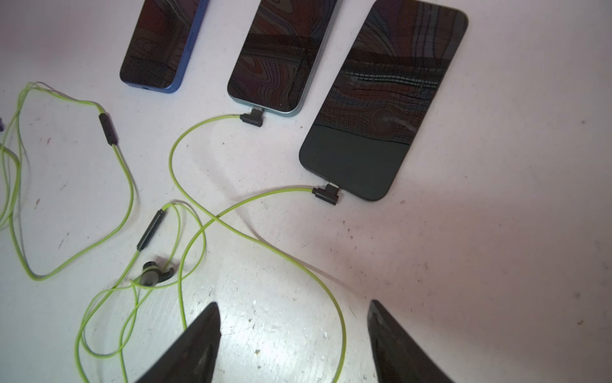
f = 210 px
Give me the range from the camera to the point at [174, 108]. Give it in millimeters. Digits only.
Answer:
209
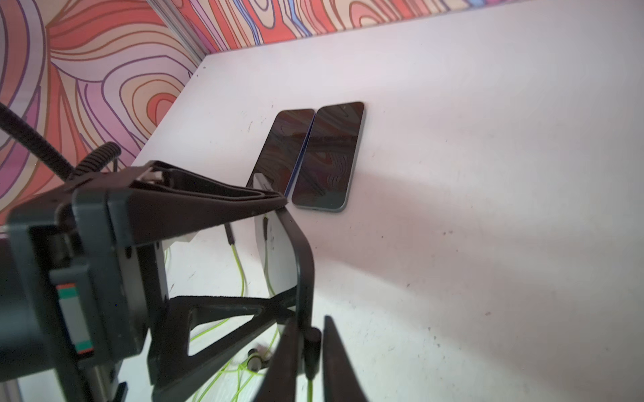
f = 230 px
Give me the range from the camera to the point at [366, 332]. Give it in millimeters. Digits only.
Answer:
197
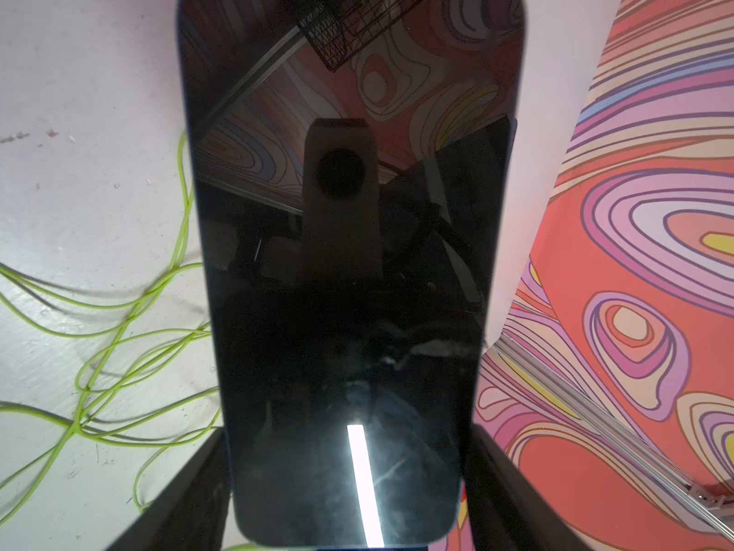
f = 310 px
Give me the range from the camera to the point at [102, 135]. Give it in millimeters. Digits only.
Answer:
114
